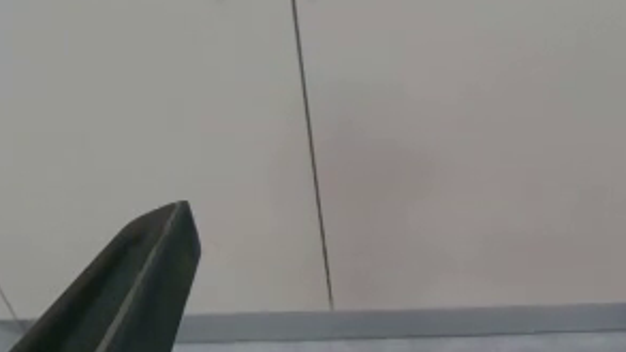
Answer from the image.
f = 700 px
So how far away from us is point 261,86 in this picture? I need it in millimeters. approx. 697 mm
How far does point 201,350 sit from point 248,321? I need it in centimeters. approx. 9 cm
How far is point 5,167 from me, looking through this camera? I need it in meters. approx. 0.77 m
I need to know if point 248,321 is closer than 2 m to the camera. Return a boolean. true
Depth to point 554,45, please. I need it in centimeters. approx. 65 cm
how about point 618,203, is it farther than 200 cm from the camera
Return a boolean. false
